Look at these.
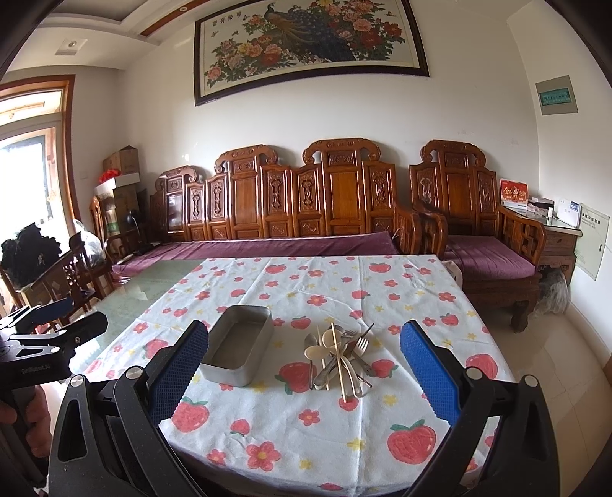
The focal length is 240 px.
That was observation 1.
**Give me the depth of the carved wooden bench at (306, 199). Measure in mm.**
1551 millimeters

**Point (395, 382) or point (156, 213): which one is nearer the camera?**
point (395, 382)

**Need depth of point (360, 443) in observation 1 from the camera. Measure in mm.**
267 millimeters

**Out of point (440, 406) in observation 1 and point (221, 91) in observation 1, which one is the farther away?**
point (221, 91) in observation 1

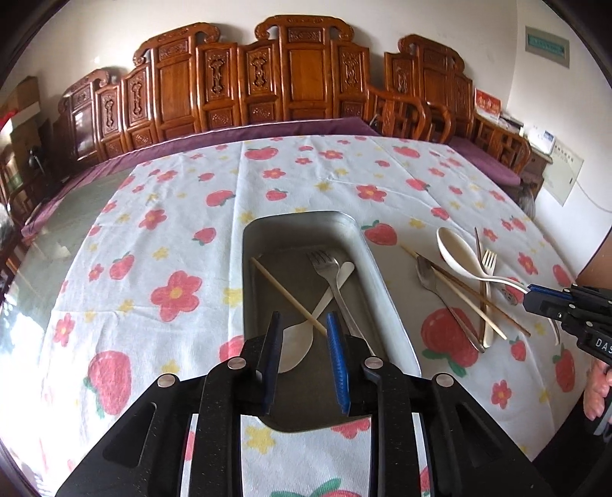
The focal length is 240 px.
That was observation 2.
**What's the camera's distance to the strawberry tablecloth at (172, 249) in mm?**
294 millimeters

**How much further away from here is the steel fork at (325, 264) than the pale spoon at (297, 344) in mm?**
68 millimeters

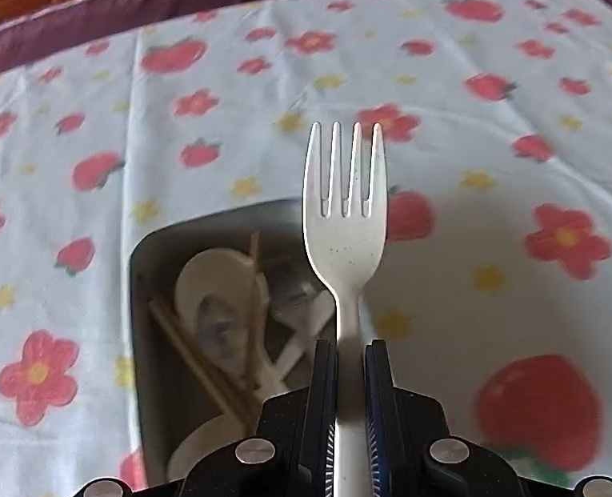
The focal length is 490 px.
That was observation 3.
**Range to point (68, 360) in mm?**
297 millimeters

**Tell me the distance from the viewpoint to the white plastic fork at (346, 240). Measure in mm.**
158 millimeters

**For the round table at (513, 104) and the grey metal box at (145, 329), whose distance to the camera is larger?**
the round table

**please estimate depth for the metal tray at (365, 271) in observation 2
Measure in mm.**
238 millimeters

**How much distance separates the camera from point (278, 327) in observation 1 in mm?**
564 millimeters

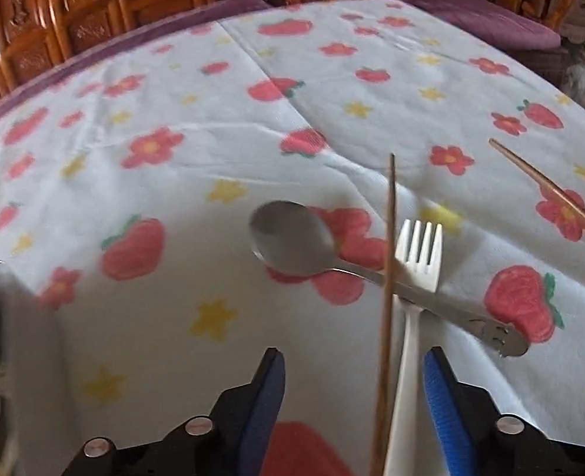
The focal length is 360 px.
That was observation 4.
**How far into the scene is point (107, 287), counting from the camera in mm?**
202 millimeters

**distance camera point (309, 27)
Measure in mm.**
439 millimeters

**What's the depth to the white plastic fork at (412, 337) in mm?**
164 millimeters

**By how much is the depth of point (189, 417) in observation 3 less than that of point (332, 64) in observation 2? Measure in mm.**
645 millimeters

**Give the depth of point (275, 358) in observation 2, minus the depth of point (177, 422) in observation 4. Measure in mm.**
-63 millimeters

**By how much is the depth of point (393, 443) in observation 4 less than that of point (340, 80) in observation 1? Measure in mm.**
1142 millimeters

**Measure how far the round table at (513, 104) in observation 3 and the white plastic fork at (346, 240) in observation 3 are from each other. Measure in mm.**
351 millimeters

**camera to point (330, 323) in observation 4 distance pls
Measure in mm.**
176 millimeters

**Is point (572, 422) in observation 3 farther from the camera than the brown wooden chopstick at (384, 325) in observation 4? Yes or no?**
yes

